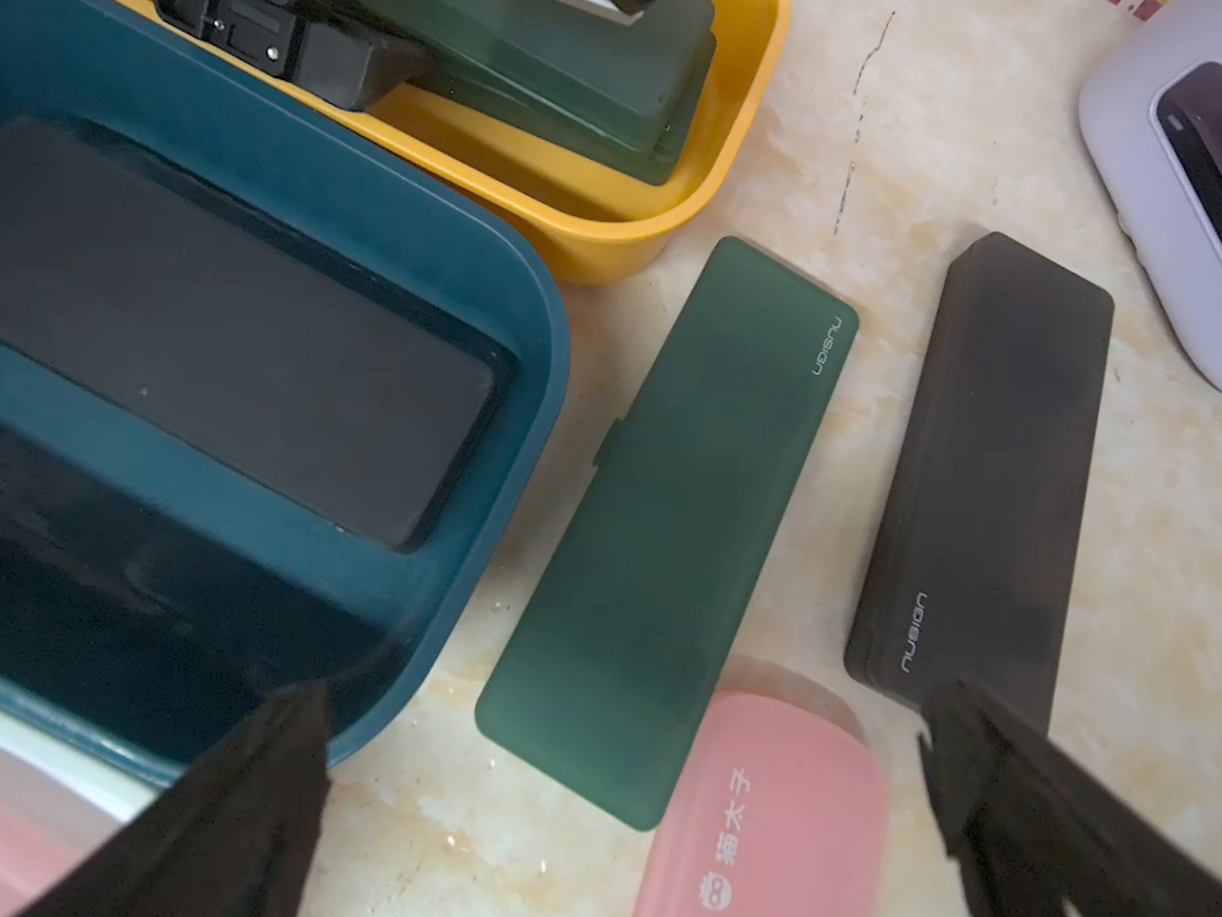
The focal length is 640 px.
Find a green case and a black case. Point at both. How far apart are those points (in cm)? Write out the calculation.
Green case: pixel (598, 693), depth ≈ 21.4 cm
Black case: pixel (966, 593), depth ≈ 24.7 cm
Difference in the image plane ≈ 14.2 cm
Depth difference = 24.7 - 21.4 = 3.3 cm
Straight-line distance = √(difference in the image plane² + depth difference²) = √(14.2² + 3.3²) = 14.6 cm
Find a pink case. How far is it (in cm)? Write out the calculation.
Pixel: (762, 867)
Edges: (664, 820), (882, 850)
Size in the image = √((882 - 664)² + (850 - 820)²) = 220 px
Real size ≈ 7.9 cm
Depth = focal length × real size / size in the image = 640 × 7.9 / 220 = 23.0 cm
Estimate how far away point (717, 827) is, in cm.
21.5
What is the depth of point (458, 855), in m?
0.21
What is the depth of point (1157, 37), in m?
0.31
